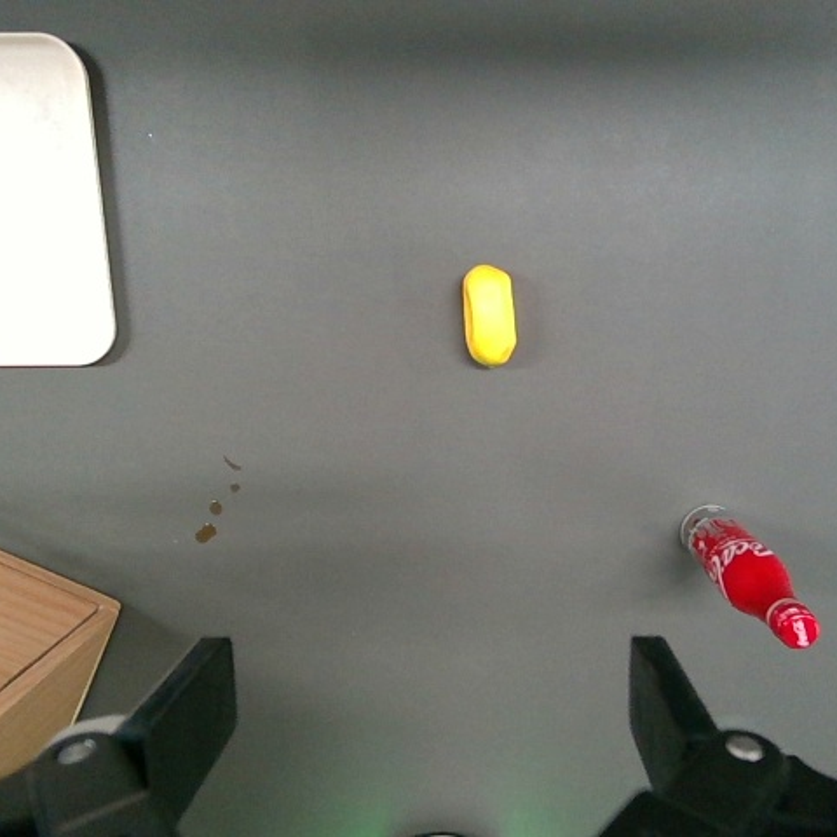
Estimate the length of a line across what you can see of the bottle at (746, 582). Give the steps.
Actual span ≈ 5.2 cm
Edges: (728, 601), (775, 554)
Span in pixels = √((775 − 728)² + (601 − 554)²) = 66 px
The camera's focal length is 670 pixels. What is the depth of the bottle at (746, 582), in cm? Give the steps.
Depth = focal length × actual span ÷ span in pixels = 670 × 5.2 ÷ 66 = 52.8 cm
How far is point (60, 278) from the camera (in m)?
0.577
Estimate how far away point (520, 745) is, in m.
0.669
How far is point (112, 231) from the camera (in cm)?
57.0
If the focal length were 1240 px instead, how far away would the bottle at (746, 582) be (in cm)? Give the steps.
Depth = focal length × actual span ÷ span in pixels = 1240 × 5.2 ÷ 66 = 97.7 cm
